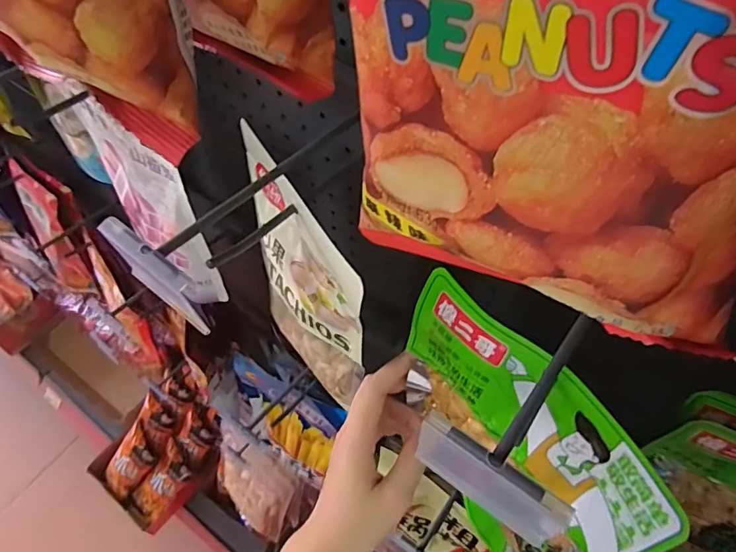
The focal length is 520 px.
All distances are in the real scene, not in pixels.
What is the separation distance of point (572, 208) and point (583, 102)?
22 mm

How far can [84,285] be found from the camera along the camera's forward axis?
0.853 metres

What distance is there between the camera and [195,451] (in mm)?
1126

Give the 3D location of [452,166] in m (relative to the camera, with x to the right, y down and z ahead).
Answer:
(0.018, -0.024, 0.112)

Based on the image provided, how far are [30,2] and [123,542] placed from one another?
1506mm

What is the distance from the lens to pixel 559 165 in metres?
0.097

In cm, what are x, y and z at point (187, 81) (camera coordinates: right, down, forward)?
(-5.9, -6.3, 16.8)

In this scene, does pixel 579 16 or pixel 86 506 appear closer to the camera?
pixel 579 16

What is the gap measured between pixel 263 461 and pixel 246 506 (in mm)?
100

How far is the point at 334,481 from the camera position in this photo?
333 mm

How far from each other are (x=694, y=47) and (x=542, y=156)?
1.16 inches

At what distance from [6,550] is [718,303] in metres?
1.651

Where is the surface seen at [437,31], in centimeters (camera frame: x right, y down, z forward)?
(1.3, -4.4, 9.3)

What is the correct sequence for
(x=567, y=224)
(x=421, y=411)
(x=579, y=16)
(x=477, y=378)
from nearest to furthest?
(x=579, y=16) → (x=567, y=224) → (x=477, y=378) → (x=421, y=411)

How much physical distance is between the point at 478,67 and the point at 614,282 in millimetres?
54

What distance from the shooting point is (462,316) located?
28.2cm

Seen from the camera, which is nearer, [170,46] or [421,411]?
[170,46]

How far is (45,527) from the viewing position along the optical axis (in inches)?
50.94

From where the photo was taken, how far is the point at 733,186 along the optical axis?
3.44 inches

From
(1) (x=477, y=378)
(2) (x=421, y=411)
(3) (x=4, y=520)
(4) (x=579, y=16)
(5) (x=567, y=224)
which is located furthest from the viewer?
(3) (x=4, y=520)

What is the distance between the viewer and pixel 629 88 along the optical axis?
8.1 centimetres

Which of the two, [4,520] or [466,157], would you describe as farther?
[4,520]

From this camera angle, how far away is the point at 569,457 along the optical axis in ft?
0.850
